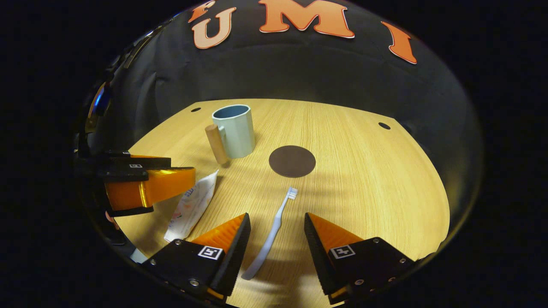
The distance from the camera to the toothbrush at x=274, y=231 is 6.0 in.
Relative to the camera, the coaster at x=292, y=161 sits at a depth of 10.1 in.
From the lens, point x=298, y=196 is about 7.8 in away.
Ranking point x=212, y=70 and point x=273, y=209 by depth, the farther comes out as point x=212, y=70.
